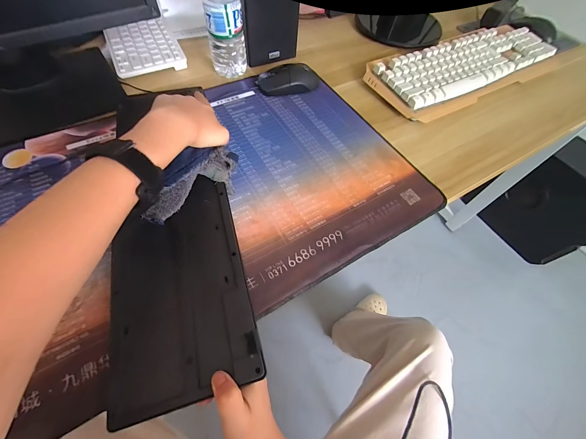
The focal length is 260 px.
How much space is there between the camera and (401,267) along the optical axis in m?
1.168

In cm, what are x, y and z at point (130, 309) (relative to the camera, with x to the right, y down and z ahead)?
(-16.1, 9.0, 26.1)

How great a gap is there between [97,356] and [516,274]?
1507 millimetres

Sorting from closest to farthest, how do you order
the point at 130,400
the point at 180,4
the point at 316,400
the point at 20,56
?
the point at 130,400
the point at 20,56
the point at 180,4
the point at 316,400

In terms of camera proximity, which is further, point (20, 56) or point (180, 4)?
point (180, 4)

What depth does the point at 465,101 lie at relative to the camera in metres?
0.493

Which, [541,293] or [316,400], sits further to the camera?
[541,293]

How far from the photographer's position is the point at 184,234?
30.9 centimetres

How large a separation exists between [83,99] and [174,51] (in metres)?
0.182

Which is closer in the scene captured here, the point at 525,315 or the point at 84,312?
the point at 84,312

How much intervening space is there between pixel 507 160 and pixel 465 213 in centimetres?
80.8

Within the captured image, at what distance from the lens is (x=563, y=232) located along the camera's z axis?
1013 millimetres

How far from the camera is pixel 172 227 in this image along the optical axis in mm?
312

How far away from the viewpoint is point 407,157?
0.421 meters

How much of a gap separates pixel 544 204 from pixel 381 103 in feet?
3.514

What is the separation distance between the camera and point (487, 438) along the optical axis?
2.842 ft

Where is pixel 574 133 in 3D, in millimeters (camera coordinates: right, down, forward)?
(772, -237, 722)

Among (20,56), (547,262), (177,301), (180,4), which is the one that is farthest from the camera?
(547,262)

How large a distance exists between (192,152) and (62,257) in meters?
0.187

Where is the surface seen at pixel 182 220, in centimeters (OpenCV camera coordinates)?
(-13.3, 0.2, 31.8)

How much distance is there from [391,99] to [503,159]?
0.212 m

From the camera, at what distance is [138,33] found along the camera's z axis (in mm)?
521

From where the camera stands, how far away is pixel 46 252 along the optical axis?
168 millimetres
